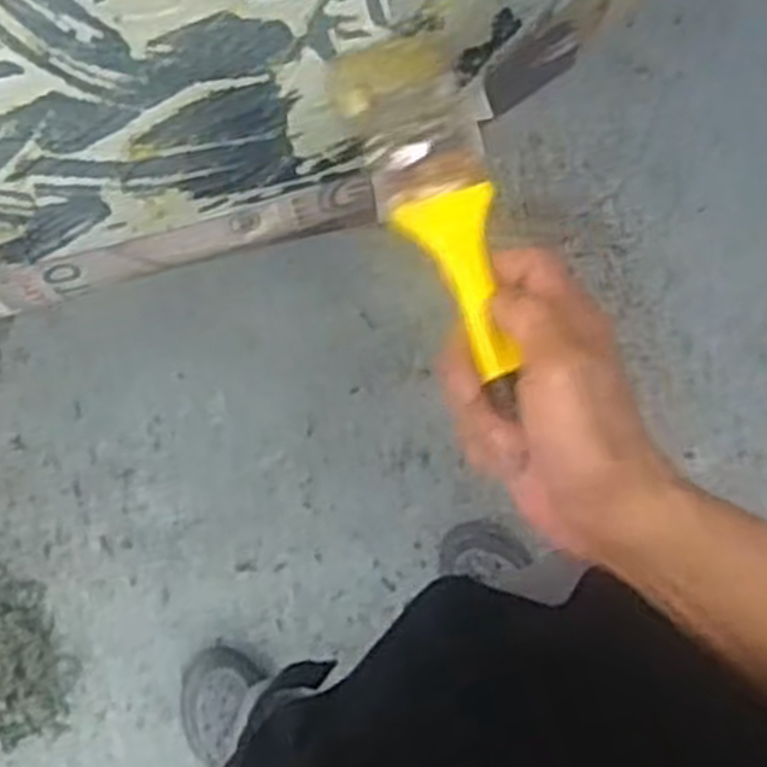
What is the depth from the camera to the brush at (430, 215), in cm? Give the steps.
Edges: (370, 46), (511, 413)
Physical size across the line of sight ≈ 17.9 cm
Size in the image = √((511 - 370)² + (413 - 46)²) = 393 px
Focal length ≈ 1080 px
Distance from the camera = focal length · physical size / size in the image = 1080 · 17.9 / 393 = 49.2 cm
